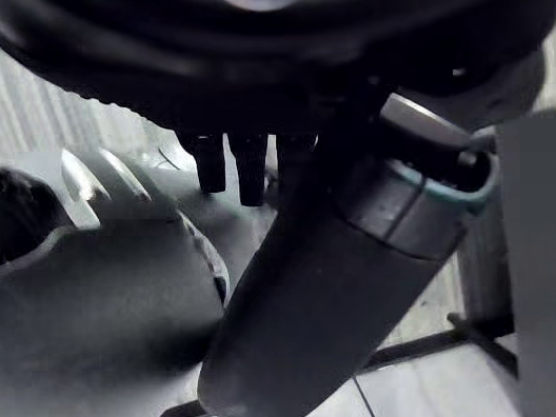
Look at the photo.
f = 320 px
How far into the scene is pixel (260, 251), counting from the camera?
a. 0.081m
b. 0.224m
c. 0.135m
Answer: a.
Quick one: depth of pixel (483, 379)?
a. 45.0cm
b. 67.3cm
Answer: b.
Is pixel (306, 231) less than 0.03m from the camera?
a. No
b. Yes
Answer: a.
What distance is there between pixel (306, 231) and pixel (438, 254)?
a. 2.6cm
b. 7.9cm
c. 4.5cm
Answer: a.
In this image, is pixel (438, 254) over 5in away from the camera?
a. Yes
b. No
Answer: b.
